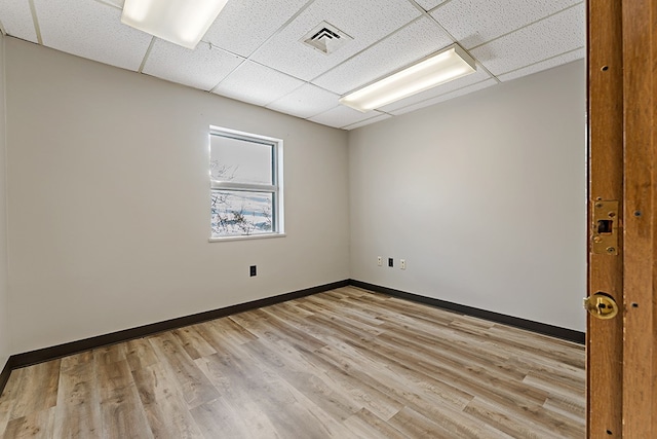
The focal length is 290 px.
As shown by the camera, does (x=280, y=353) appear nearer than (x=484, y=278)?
Yes

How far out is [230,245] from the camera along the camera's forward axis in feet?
10.5

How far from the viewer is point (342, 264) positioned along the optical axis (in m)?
4.39

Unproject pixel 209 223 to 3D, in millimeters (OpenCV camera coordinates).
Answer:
(-1243, 43, 3064)

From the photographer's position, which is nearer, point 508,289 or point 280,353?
point 280,353

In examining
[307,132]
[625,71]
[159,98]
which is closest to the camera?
[625,71]

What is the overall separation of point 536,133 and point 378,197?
6.17 ft

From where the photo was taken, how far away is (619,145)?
1.66 feet

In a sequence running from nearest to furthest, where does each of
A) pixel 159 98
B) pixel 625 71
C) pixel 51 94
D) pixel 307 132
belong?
pixel 625 71 → pixel 51 94 → pixel 159 98 → pixel 307 132

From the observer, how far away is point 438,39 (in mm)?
2129

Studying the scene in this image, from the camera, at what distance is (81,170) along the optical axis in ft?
7.70

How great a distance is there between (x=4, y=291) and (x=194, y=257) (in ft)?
4.23

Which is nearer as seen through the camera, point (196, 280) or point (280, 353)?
point (280, 353)

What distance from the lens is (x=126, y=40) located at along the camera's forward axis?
2.12 m

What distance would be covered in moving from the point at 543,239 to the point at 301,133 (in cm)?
293

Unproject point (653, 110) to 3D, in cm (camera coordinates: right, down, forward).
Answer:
(52, -18, 47)

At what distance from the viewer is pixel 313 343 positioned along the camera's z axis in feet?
8.18

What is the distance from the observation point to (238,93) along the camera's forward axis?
3041 millimetres

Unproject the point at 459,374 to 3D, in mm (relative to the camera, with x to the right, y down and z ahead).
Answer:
(891, 1055, 1990)

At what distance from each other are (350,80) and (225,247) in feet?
6.99

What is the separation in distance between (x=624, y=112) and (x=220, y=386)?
2.24 m

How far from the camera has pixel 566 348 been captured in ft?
7.67

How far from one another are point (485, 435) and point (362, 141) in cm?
353
